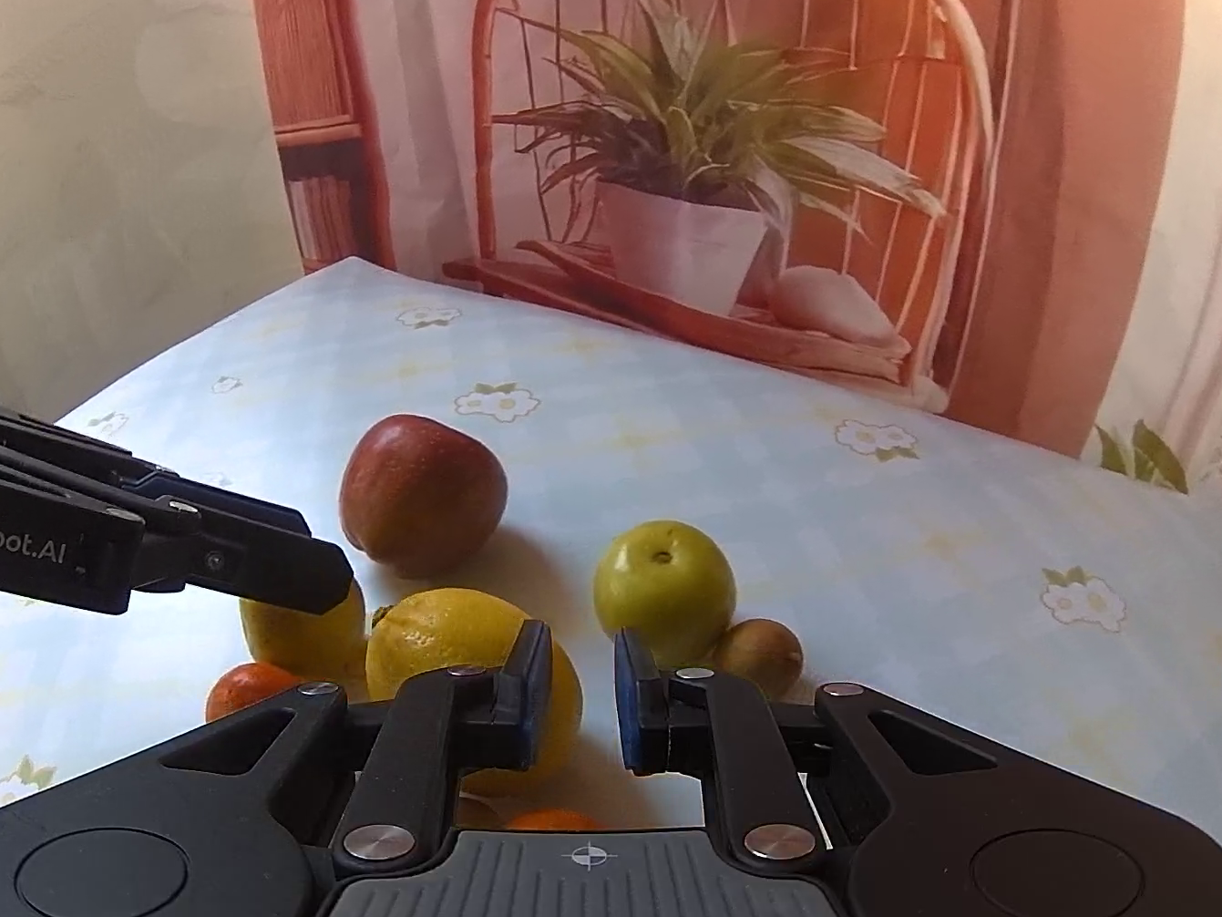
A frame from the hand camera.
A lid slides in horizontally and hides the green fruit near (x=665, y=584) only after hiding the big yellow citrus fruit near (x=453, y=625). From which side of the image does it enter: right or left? Left.
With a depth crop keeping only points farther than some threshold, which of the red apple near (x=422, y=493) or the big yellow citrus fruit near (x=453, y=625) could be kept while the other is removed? The red apple.
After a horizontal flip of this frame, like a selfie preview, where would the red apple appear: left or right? Right.
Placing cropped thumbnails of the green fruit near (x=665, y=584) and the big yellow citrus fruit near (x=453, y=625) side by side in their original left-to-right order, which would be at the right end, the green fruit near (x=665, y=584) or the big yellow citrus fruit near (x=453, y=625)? The green fruit.
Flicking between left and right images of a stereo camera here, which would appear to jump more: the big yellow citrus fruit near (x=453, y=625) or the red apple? The big yellow citrus fruit.
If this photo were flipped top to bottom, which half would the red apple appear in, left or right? Left.
